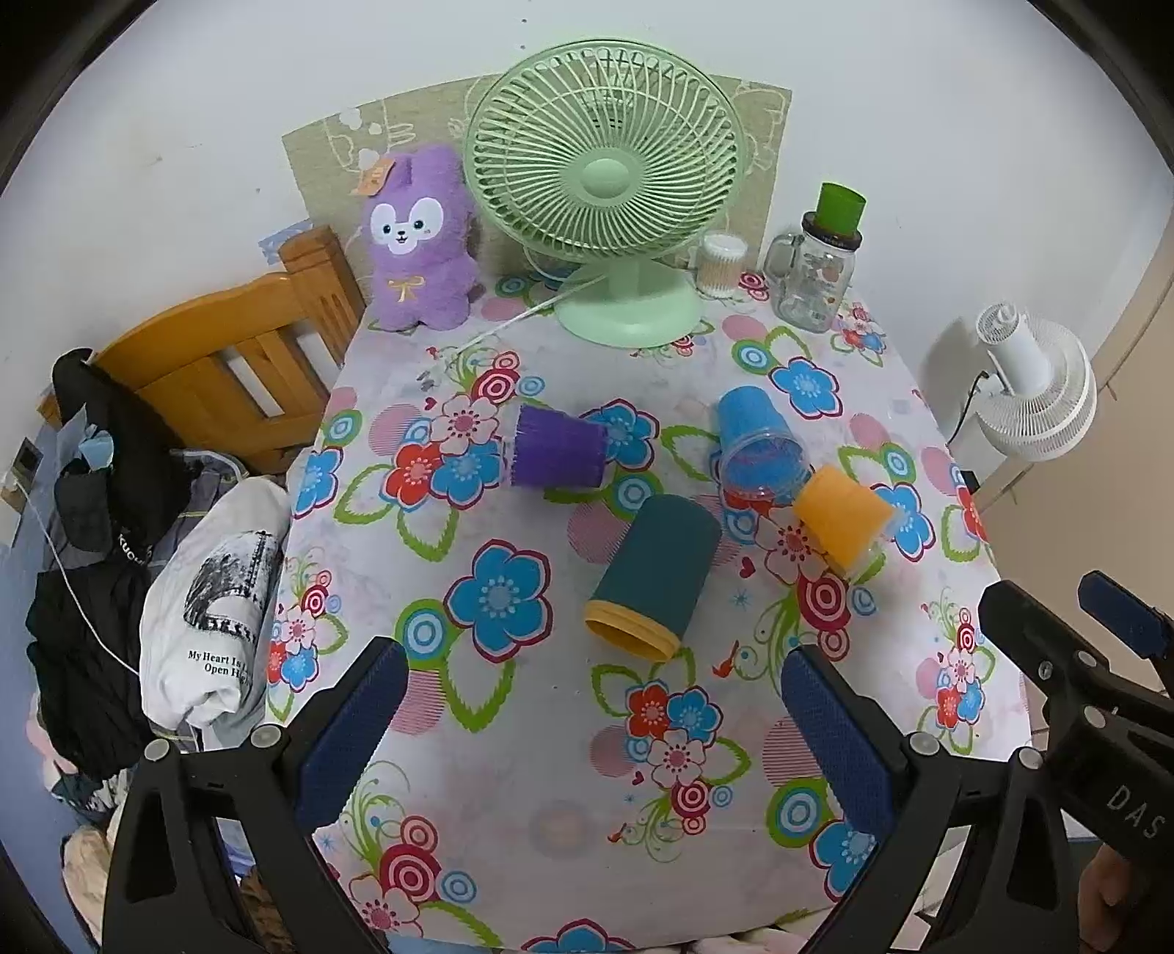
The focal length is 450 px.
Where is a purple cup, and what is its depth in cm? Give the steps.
Location: (560, 448)
Edge pixels: (513, 444), (605, 453)
Span in the image = sqrt((605 - 513)**2 + (453 - 444)**2) = 92 px
Actual span ~ 7.1 cm
Distance from the camera = focal length * actual span / span in the image = 450 * 7.1 / 92 = 34.7 cm
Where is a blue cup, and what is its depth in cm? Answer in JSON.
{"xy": [764, 459], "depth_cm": 36.2}
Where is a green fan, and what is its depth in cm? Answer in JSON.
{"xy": [605, 150], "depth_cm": 24.2}
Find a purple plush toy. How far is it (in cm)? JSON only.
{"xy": [417, 216], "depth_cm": 38.6}
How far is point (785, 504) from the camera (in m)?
0.371
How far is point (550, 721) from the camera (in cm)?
29.3
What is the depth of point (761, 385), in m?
0.438
